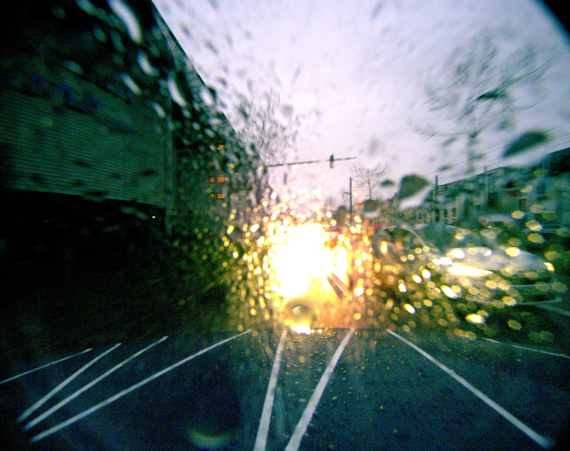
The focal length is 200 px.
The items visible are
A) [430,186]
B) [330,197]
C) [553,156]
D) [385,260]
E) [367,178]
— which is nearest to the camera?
[385,260]

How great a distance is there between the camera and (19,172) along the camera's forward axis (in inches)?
470

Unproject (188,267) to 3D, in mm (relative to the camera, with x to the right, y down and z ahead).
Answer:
(-3608, 1449, 7395)

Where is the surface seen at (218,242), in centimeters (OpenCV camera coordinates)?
(-675, 143, 2000)

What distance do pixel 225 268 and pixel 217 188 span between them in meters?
30.9

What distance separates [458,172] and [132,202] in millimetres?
22441

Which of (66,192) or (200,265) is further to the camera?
(66,192)

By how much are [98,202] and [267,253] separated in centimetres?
1248

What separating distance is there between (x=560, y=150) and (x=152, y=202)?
25576mm

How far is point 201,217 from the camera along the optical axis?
1392 inches

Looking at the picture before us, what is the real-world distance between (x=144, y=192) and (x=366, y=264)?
2031cm

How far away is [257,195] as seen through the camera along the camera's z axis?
49833 millimetres

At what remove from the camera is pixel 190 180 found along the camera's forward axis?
35.6m

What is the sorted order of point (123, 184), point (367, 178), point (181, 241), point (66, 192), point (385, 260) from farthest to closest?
point (367, 178)
point (181, 241)
point (123, 184)
point (66, 192)
point (385, 260)

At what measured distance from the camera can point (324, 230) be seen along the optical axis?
17.2 metres

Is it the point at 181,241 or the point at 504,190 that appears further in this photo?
the point at 181,241

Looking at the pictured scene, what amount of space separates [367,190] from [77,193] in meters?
25.8

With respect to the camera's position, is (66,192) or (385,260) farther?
(66,192)

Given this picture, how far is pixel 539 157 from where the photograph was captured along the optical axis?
263 inches

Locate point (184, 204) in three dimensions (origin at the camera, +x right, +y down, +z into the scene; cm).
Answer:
(-1807, -410, 3552)

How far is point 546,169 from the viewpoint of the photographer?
660 cm

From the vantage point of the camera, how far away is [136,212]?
19.5 metres

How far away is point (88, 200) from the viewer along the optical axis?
15679 millimetres
